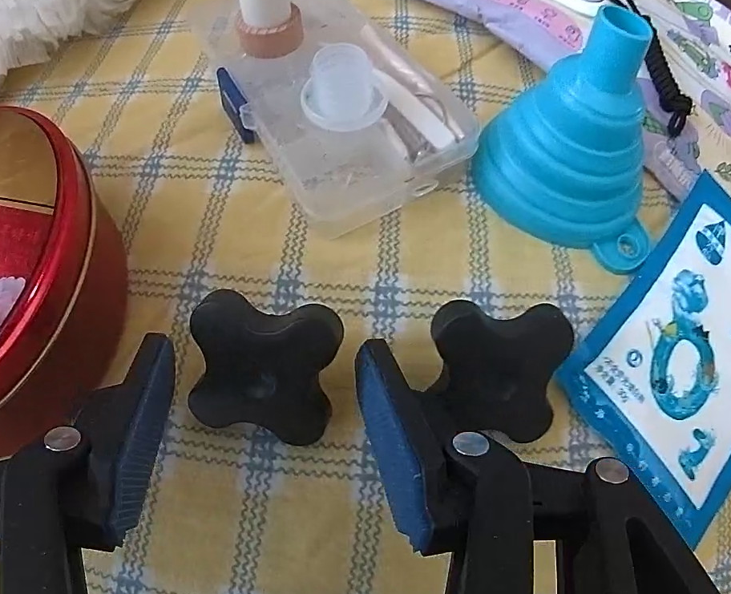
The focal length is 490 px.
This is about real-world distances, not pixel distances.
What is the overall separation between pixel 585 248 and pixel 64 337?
15.9 cm

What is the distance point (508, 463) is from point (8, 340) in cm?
10.3

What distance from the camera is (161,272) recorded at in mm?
147

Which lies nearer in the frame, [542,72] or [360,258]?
[360,258]

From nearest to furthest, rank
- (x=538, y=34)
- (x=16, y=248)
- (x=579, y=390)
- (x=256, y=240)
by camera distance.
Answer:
(x=16, y=248) < (x=579, y=390) < (x=256, y=240) < (x=538, y=34)

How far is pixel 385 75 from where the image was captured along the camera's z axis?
6.34 inches

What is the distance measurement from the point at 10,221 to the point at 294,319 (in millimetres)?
74

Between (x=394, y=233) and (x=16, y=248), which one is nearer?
(x=16, y=248)

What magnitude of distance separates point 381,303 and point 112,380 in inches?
3.27

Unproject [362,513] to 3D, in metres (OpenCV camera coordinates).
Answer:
(0.002, 0.056, 0.120)

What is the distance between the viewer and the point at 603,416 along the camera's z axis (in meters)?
0.13

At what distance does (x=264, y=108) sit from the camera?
5.94 inches

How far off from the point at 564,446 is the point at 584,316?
41 millimetres

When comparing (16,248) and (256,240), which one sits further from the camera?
(256,240)

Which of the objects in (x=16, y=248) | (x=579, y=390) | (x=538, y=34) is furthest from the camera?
(x=538, y=34)

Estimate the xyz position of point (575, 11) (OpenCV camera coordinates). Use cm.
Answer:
(9.9, -11.7, 17.7)

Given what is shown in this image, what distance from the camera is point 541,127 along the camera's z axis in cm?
14.0

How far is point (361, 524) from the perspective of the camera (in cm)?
11.9

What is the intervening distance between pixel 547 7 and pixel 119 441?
0.721ft

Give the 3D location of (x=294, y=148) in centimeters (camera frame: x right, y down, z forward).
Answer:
(-2.1, -4.5, 14.5)

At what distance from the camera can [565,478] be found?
7.5 cm

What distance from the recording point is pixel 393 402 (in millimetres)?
93

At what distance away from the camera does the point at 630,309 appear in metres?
0.14
